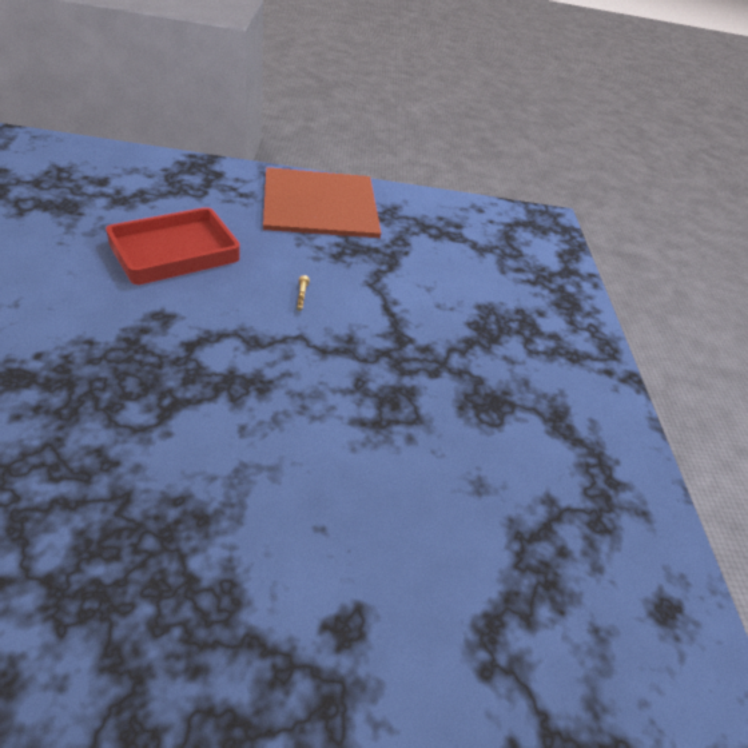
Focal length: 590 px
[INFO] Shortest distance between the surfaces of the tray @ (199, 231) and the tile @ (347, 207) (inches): 1.2 inches
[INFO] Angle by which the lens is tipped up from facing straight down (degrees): 45°
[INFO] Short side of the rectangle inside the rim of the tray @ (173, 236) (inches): 2.0 inches
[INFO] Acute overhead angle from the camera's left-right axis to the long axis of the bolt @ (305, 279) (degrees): 89°
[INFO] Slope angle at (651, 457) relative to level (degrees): 0°
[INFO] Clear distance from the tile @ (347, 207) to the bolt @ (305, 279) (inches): 2.5 inches
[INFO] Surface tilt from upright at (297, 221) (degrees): 88°
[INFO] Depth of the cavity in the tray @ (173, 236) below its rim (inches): 0.4 inches
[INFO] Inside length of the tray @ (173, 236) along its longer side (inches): 2.8 inches
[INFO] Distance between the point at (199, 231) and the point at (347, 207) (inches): 4.8 inches
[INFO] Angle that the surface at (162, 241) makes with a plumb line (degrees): 90°
